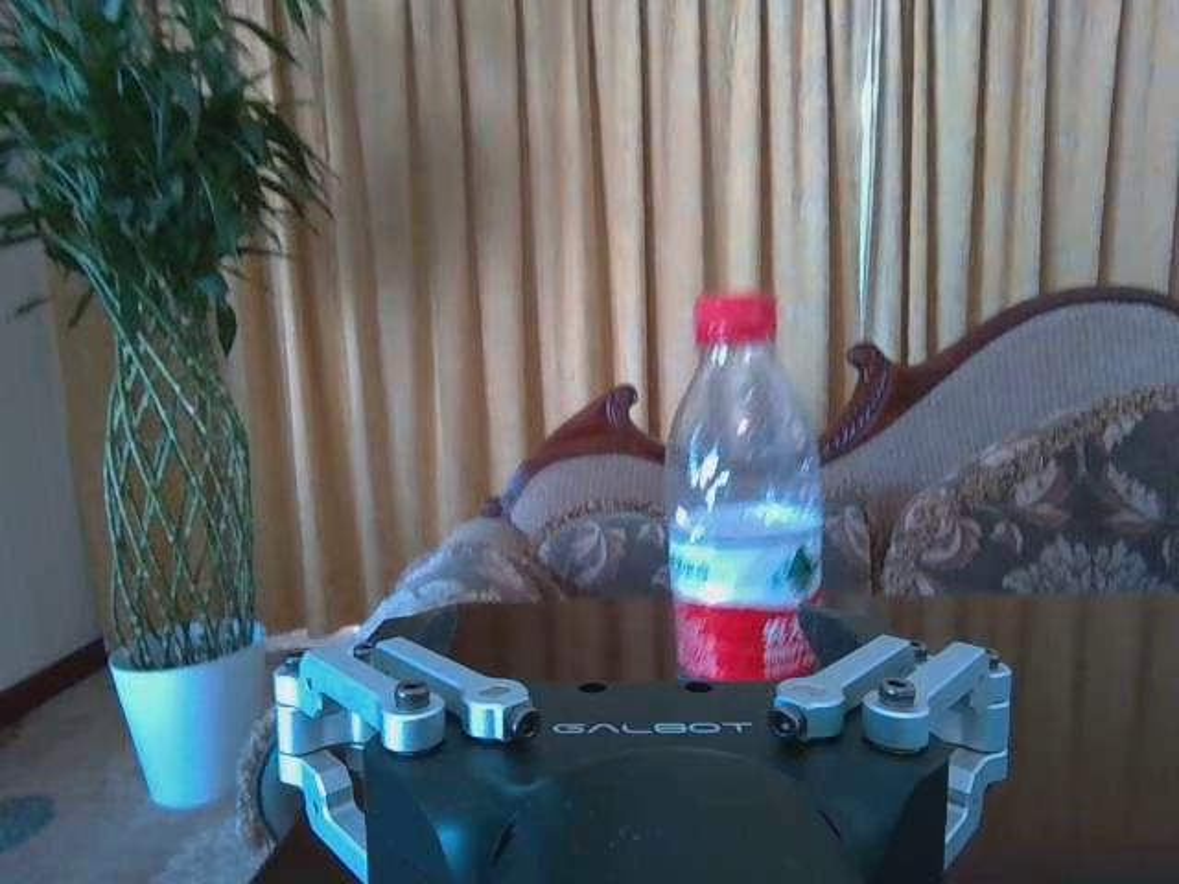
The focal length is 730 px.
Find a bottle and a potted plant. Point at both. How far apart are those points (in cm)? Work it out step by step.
Bottle: pixel (743, 450), depth: about 27.1 cm
Potted plant: pixel (150, 161), depth: about 145.2 cm
Difference in the image plane: about 111.7 cm
Depth difference = 145.2 - 27.1 = 118.1 cm
Total distance = sqrt(difference in the image plane^2 + depth difference^2) = sqrt(111.7^2 + 118.1^2) = 162.6 cm
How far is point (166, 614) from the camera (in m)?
1.617
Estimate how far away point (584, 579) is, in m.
1.414
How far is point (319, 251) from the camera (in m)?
2.215
